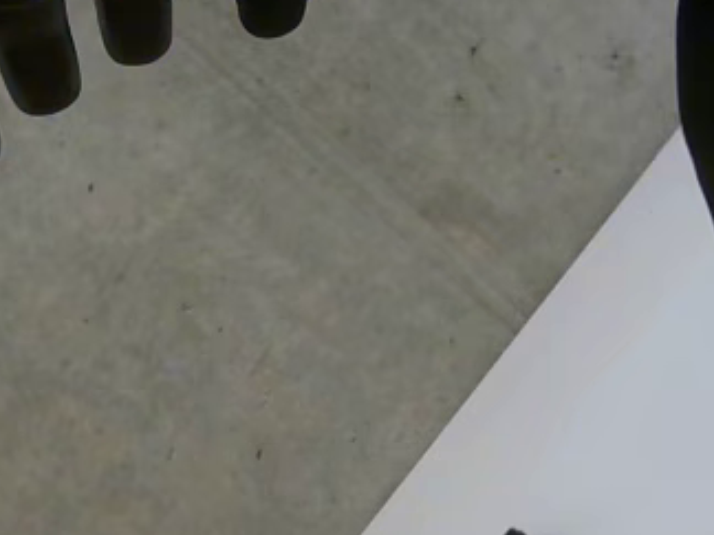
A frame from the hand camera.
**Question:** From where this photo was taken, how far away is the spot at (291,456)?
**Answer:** The camera is 25.2 inches from the spot at (291,456).

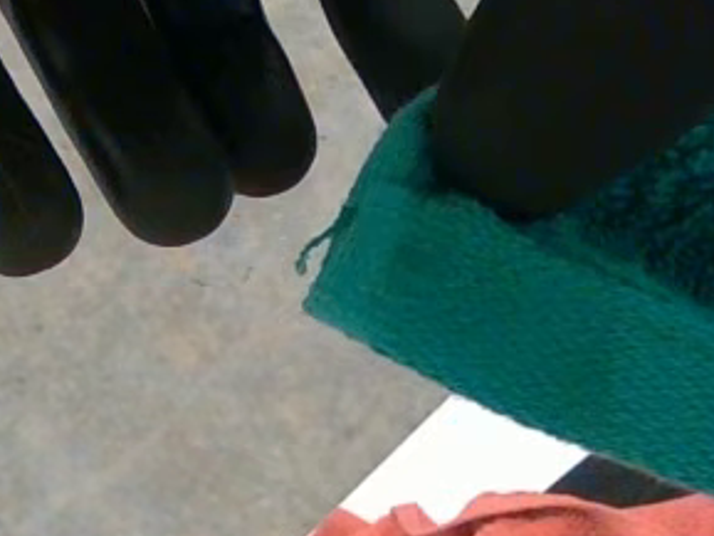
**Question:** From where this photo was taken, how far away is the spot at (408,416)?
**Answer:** The camera is 25.5 inches from the spot at (408,416).

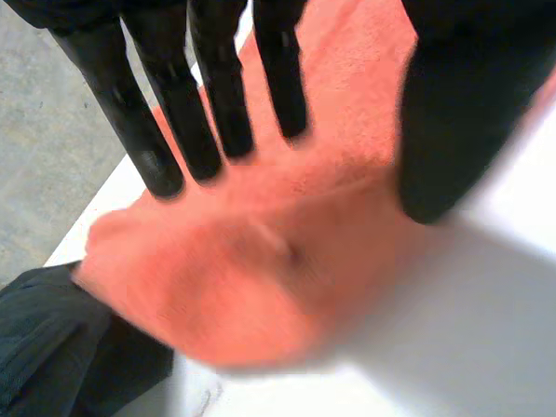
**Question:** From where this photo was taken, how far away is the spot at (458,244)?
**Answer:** The camera is 6.2 inches from the spot at (458,244).

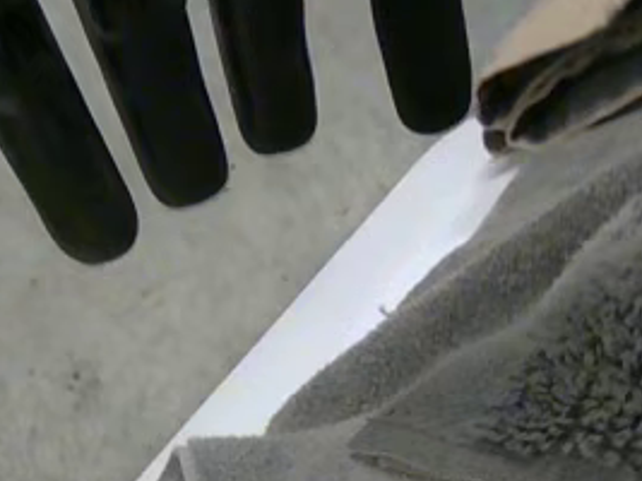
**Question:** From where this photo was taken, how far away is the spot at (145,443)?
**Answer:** The camera is 26.0 inches from the spot at (145,443).

